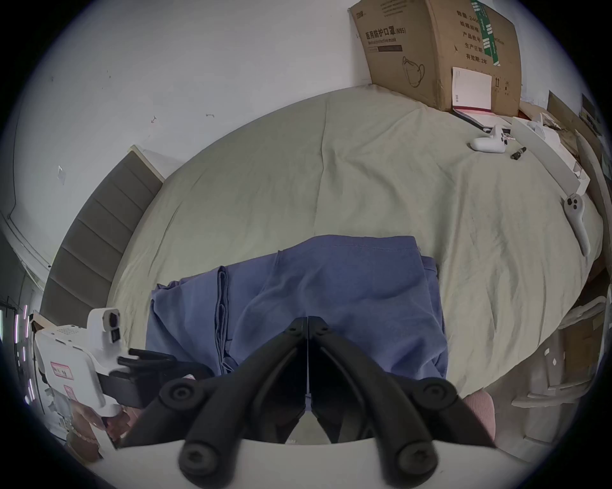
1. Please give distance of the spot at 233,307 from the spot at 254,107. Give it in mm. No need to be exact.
I get 1028 mm.
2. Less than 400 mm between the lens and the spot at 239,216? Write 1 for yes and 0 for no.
1
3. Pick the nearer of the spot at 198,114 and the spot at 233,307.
Going with the spot at 233,307.
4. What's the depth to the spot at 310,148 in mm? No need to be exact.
I'd estimate 386 mm.
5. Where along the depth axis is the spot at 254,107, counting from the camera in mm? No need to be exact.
I'd estimate 782 mm.
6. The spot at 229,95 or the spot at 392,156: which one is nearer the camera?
Closer: the spot at 392,156
